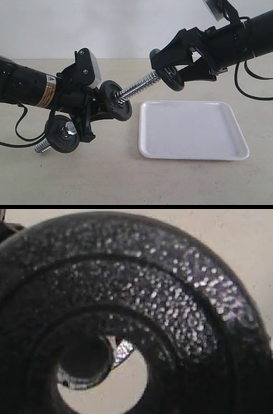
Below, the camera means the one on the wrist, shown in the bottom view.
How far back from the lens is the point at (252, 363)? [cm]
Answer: 11.4 centimetres
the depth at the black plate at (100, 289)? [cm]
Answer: 10.9 centimetres
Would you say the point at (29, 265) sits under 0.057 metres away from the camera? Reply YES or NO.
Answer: NO
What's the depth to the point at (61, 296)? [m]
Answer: 0.108 metres
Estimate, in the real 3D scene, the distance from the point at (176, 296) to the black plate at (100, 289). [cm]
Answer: 1.9 centimetres
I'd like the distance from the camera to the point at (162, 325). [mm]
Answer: 112 millimetres
